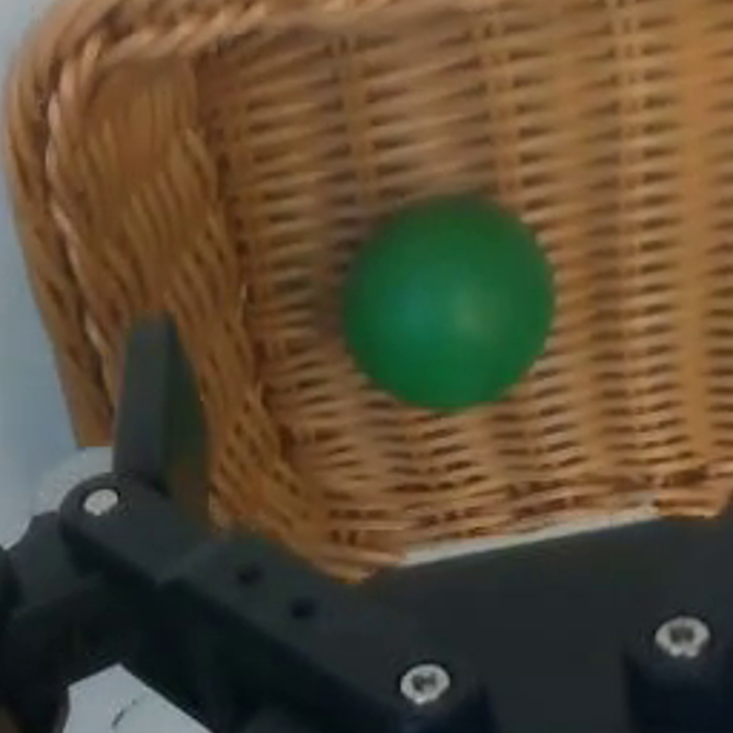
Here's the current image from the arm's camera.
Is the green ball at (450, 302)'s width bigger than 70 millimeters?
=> nope
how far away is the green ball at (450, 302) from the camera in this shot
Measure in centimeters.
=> I'd estimate 34.7 centimeters.
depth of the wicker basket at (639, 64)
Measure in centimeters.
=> That's 35.0 centimeters.
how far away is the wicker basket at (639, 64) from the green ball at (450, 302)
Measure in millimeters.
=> That's roughly 61 millimeters.
